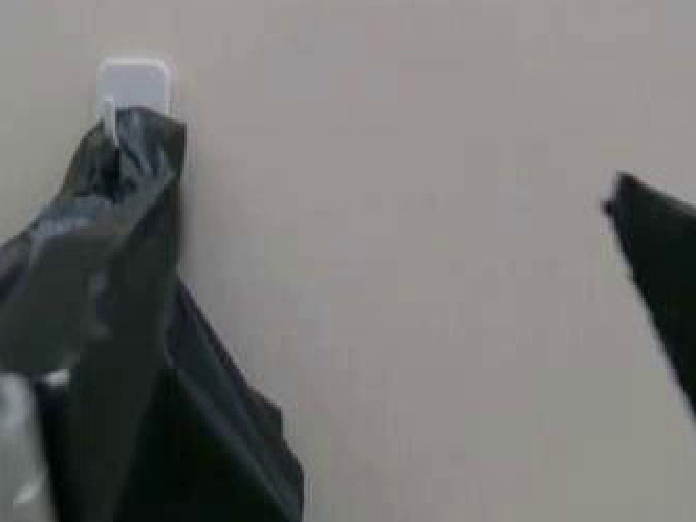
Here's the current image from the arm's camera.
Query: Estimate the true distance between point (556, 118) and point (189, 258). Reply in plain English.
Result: ~24.2 centimeters
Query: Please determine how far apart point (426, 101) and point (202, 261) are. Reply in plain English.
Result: Just about 16.3 centimeters.
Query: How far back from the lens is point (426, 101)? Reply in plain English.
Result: Roughly 43.5 centimeters from the viewpoint.
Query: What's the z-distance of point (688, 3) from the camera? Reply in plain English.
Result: 42.4 centimeters.
